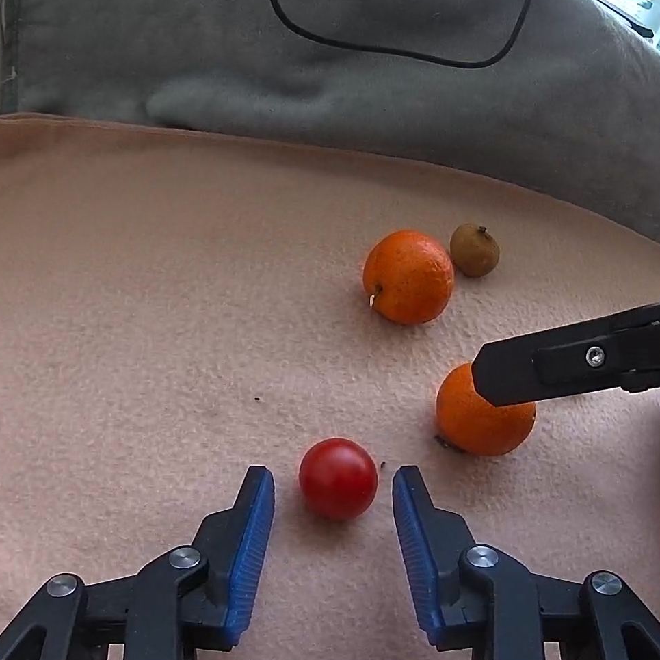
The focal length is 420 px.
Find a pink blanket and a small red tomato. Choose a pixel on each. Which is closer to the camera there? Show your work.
Pink blanket: at (103, 326), depth ≈ 14.7 cm
Small red tomato: at (337, 478), depth ≈ 11.7 cm
Compare the depths: 11.7 < 14.7
Answer: small red tomato
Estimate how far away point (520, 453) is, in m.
0.159
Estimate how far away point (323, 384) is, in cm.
15.8
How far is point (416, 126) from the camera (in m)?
0.230
